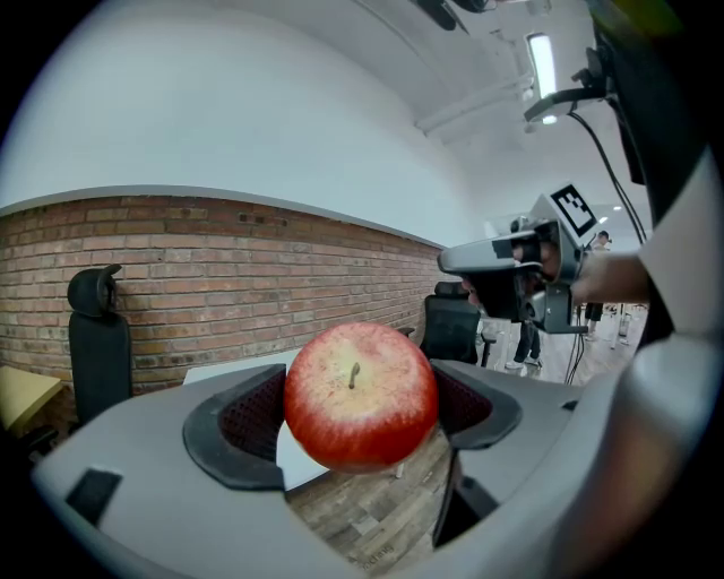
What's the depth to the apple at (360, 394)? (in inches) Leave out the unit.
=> 2.9
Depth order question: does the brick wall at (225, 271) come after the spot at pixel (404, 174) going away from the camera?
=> nope
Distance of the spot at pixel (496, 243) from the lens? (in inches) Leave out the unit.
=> 5.6
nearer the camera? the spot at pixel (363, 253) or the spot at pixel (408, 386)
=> spot at pixel (408, 386)
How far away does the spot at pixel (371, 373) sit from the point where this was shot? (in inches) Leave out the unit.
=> 3.1
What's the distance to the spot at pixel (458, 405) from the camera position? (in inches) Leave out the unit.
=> 2.7
